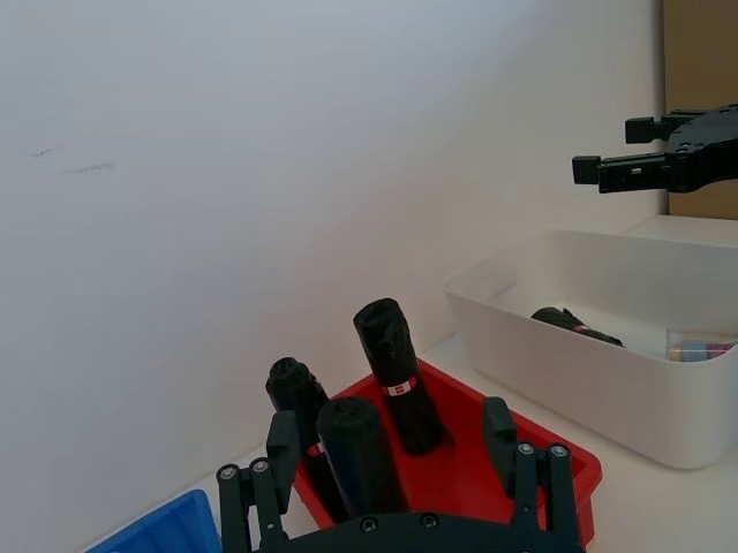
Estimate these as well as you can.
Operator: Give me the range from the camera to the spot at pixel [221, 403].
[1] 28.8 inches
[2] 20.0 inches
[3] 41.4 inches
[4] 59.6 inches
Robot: [2]
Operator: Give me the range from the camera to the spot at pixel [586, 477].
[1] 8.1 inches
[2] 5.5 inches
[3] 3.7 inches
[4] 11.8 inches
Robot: [4]
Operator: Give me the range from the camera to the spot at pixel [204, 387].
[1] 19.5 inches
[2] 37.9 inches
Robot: [1]
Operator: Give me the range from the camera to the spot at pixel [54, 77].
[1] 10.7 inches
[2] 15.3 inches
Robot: [2]
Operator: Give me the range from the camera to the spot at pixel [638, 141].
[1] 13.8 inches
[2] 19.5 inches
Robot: [1]
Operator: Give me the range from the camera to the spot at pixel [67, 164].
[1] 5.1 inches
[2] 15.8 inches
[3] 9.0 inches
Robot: [2]
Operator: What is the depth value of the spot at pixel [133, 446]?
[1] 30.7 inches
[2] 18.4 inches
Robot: [2]
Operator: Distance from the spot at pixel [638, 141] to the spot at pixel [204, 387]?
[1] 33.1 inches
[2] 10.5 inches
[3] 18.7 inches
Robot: [3]
